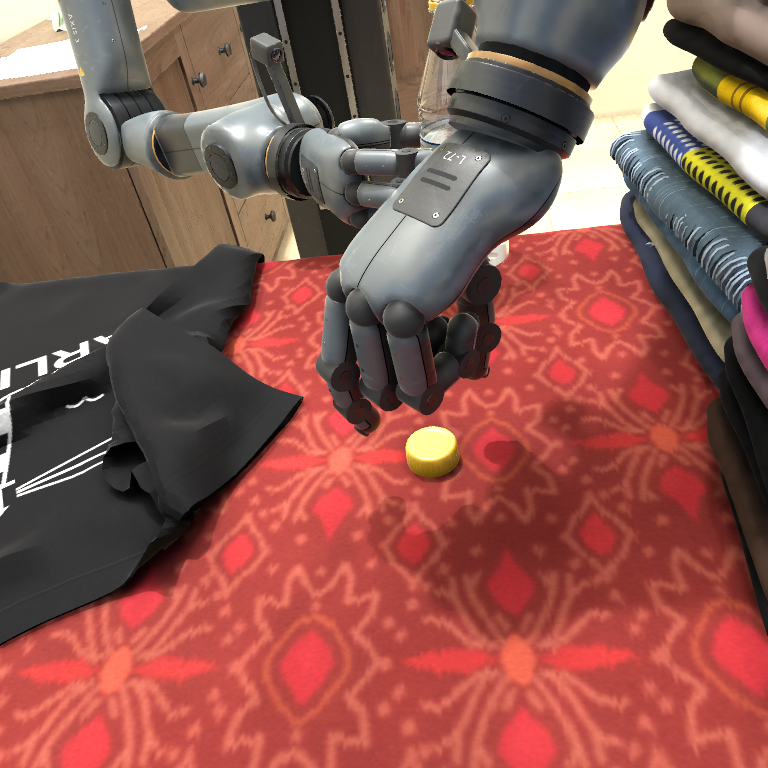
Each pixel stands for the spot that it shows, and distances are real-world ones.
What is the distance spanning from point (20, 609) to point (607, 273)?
46.2 cm

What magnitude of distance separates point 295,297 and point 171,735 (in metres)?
0.365

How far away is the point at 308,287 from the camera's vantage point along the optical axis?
1.970 ft

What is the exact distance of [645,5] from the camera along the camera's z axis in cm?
28.2

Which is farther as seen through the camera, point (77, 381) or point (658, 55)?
point (658, 55)

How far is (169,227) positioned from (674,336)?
1171mm

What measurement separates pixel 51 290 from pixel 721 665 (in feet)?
2.049

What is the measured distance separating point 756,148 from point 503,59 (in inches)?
8.17

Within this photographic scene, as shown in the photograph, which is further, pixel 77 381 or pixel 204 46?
pixel 204 46

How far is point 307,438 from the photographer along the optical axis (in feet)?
1.474

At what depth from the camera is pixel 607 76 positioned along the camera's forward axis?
2.703 m

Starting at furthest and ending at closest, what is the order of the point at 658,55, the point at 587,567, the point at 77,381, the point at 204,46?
the point at 658,55
the point at 204,46
the point at 77,381
the point at 587,567

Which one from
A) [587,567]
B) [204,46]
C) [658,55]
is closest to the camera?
[587,567]

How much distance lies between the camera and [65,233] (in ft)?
4.551

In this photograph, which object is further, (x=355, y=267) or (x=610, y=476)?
(x=610, y=476)

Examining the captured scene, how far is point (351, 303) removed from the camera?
0.309m

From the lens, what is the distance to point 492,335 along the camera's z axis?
0.384 m

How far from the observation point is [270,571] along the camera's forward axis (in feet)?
1.218

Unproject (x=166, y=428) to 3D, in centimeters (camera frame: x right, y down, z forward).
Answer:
(-13.2, 2.7, 42.0)

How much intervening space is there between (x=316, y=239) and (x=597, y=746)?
1054mm

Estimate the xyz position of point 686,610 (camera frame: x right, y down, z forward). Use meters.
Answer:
(0.140, 0.105, 0.319)

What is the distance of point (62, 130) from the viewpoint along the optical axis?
1253mm

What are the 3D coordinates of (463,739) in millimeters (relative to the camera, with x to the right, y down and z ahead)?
(33, 149, 289)
